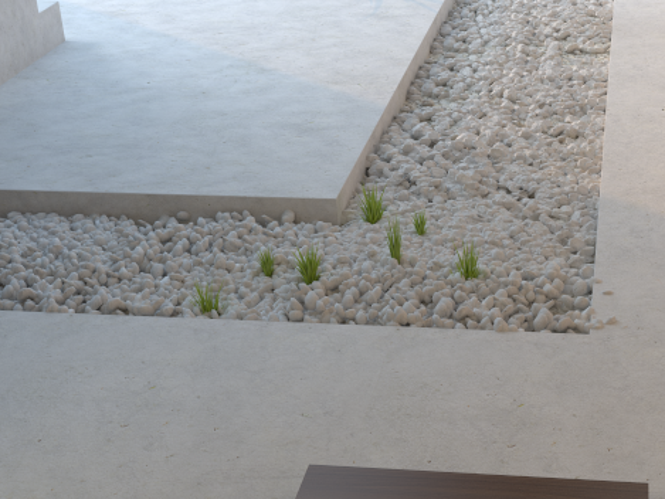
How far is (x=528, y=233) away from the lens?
386 centimetres

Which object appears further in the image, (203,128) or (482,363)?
(203,128)

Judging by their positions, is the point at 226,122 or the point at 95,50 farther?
the point at 95,50

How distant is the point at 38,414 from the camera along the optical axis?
121 inches

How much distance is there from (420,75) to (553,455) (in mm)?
2909

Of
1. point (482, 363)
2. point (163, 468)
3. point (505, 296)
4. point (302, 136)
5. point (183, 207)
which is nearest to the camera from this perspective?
point (163, 468)

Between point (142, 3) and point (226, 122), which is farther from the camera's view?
point (142, 3)

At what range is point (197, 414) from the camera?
119 inches

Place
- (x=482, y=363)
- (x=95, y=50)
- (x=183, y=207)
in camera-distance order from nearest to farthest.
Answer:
(x=482, y=363)
(x=183, y=207)
(x=95, y=50)

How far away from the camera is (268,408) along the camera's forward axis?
3.03 meters

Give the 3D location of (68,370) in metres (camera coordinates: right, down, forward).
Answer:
(-0.67, 0.31, 3.26)

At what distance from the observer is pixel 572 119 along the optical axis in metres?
4.80

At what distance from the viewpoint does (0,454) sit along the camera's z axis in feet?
9.65

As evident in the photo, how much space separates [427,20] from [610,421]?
3.36 meters

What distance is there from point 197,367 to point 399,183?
130 cm

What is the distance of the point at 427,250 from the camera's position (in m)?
3.79

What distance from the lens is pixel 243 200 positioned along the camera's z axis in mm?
4085

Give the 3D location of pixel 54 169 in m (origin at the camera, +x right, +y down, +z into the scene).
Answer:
(-0.94, -0.27, 4.40)

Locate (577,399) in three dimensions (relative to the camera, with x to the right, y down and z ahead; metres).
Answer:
(0.59, 0.36, 2.95)

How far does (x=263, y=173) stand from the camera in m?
4.25

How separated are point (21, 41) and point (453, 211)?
2335mm

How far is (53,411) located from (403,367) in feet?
2.80

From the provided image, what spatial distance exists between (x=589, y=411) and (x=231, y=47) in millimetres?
3198
